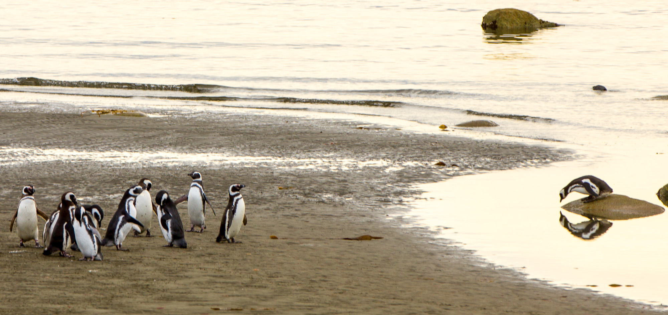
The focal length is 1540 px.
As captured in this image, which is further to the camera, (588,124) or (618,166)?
(588,124)

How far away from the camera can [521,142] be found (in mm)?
29984

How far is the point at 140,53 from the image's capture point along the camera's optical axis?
251 feet

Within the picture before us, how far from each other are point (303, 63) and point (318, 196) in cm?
4776

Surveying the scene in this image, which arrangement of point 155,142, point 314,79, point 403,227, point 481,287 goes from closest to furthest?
1. point 481,287
2. point 403,227
3. point 155,142
4. point 314,79

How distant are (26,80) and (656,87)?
21932mm

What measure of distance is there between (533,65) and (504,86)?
13134 mm

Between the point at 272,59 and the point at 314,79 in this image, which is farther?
the point at 272,59

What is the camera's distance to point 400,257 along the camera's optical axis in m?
15.1

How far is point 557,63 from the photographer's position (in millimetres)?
67250

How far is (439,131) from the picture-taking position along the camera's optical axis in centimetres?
3312

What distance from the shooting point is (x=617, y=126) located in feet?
119

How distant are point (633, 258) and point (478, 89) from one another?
3690 cm

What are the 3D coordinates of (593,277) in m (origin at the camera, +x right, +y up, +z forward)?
(2.38, -1.10, 14.19)

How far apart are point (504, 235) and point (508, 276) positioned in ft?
9.92

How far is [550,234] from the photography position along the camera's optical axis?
17.4 metres

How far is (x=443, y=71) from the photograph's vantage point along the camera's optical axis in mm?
62687

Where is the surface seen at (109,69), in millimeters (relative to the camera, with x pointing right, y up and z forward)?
(-9208, 3627, 63281)

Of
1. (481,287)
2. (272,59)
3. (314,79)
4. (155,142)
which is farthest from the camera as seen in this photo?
(272,59)

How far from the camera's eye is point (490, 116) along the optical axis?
40219 millimetres

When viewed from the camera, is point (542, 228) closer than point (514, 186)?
Yes

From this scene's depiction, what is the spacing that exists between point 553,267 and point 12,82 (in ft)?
135

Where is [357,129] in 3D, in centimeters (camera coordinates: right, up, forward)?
(49, 58, 3266)
